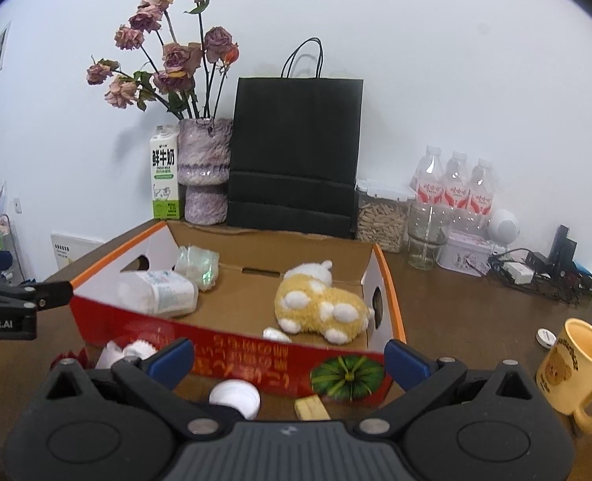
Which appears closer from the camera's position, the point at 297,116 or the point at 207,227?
the point at 207,227

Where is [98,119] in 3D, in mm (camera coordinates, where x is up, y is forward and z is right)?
(416, 735, -633)

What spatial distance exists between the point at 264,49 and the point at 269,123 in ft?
0.739

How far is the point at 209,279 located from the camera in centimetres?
35.7

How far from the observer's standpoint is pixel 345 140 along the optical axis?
19.65 inches

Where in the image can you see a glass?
(425, 240)

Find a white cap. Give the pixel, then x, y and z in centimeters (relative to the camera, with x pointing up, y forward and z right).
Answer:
(236, 399), at (-12.4, 20.3, -4.7)

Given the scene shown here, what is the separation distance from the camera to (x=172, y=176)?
0.634 metres

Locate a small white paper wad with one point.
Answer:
(276, 335)

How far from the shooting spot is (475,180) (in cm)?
53.5

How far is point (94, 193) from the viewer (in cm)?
83.2

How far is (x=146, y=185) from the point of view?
30.26 inches

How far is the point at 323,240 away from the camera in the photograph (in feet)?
1.329

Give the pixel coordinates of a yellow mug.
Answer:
(572, 367)

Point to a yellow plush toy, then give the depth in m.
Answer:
(321, 302), 0.291 m

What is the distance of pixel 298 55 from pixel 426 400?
681 millimetres

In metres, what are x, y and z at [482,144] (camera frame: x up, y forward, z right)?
(0.224, 0.527, 0.409)

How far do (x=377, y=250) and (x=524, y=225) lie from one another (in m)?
0.485

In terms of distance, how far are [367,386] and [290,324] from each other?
0.368ft

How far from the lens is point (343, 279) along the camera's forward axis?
16.62 inches

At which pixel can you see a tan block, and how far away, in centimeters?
(311, 408), 20.4 centimeters

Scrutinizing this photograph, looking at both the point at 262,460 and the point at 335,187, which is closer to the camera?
the point at 262,460
